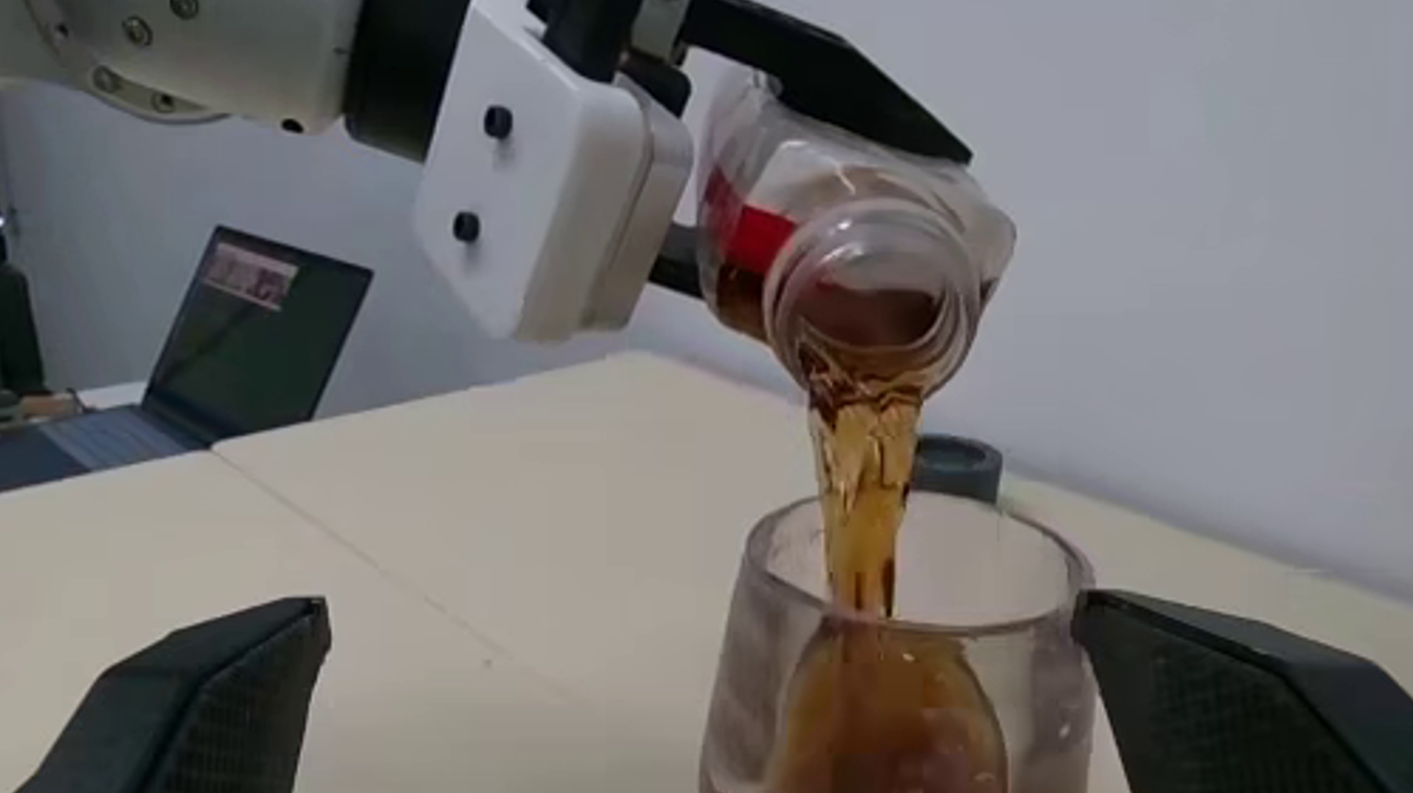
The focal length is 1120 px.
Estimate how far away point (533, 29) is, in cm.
19.2
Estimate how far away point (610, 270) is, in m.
0.199
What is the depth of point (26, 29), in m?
0.224
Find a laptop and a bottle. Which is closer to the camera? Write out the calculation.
Laptop: pixel (270, 312), depth ≈ 108.7 cm
Bottle: pixel (853, 256), depth ≈ 18.0 cm
Compare the depths: 18.0 < 108.7
Closer to the camera: bottle
